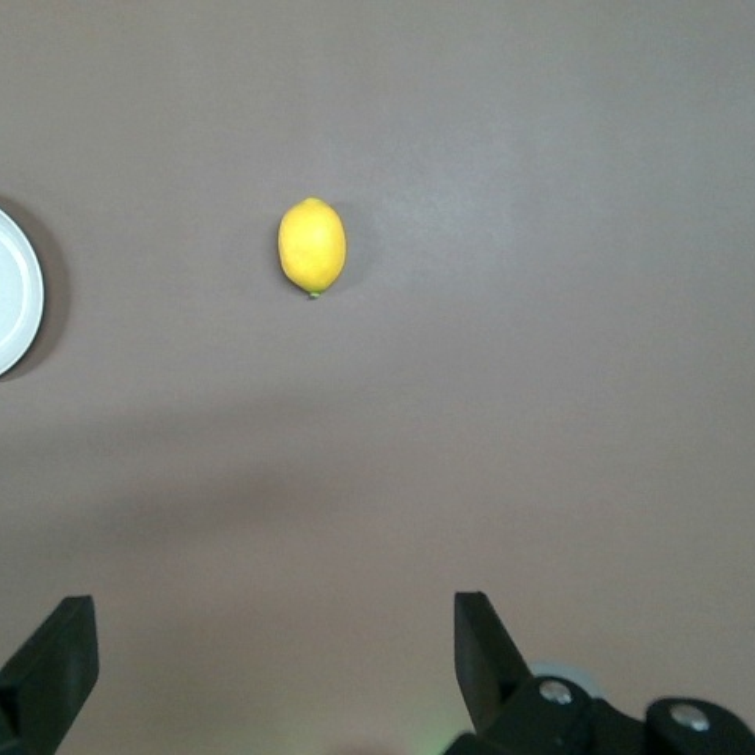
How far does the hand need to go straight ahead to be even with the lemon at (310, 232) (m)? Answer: That'd be 0.409m.
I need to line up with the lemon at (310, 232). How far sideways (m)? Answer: Looks like 0.009m to the right.
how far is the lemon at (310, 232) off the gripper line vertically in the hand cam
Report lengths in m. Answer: About 0.148m up.
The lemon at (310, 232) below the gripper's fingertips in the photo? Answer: No.
